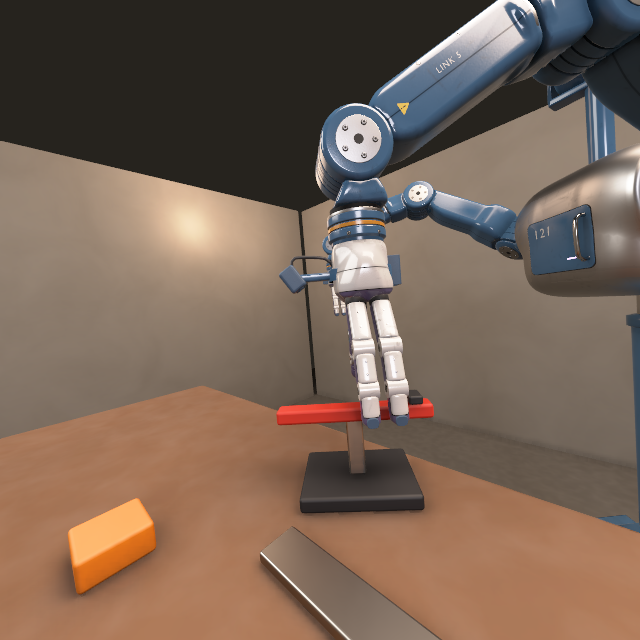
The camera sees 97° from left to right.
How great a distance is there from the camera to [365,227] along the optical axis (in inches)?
10.45

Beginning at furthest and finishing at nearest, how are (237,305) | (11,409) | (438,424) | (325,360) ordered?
1. (325,360)
2. (237,305)
3. (438,424)
4. (11,409)

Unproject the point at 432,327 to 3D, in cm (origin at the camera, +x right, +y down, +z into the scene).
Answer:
(84.0, 5.6, 210.4)

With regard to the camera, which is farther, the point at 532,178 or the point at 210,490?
the point at 532,178

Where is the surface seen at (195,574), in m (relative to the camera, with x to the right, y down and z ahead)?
(-0.081, 0.166, 0.184)

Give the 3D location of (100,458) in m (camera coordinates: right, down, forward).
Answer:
(-0.274, 0.173, 0.352)

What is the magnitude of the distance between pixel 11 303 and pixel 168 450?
1.827 meters

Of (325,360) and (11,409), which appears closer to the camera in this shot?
(11,409)

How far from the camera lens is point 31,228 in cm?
153.4

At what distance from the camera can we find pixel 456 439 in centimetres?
187.5

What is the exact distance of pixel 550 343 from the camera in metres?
1.631

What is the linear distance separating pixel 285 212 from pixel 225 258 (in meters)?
0.849

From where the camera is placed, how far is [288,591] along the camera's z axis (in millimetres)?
168

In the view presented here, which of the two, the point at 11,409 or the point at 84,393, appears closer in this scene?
the point at 11,409

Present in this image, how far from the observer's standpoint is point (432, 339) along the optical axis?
211.3 cm

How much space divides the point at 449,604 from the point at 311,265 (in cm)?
287.1

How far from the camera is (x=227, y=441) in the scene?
37.0 cm

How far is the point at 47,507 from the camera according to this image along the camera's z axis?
0.265 meters

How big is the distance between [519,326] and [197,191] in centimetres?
244.7

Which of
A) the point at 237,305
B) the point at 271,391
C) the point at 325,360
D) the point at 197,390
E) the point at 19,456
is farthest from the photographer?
the point at 325,360

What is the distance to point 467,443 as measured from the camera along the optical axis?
1.815m

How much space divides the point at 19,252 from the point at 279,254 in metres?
1.748

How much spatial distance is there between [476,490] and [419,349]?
80.95 inches
